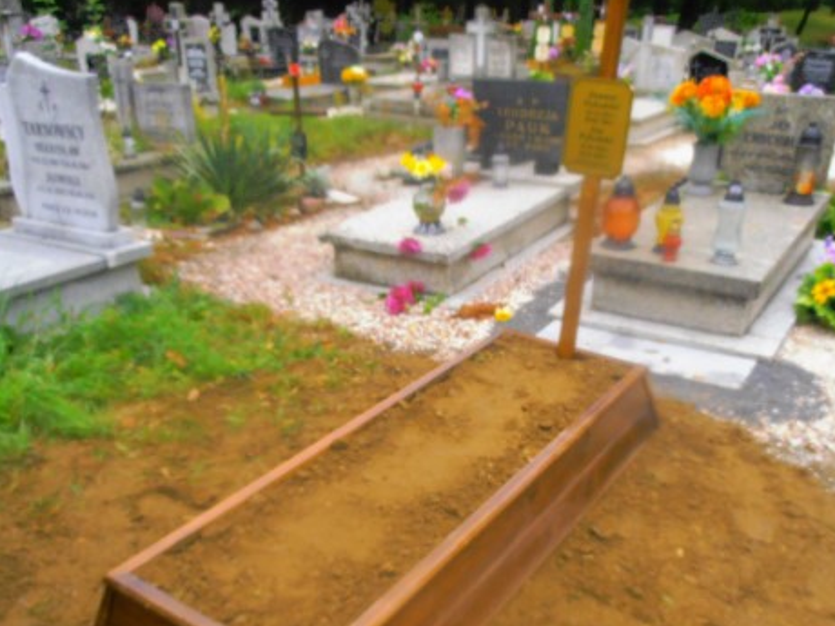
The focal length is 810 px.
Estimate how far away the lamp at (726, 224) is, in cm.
381.2
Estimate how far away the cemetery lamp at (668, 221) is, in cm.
384.3
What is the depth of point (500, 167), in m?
5.47
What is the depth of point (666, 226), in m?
3.78
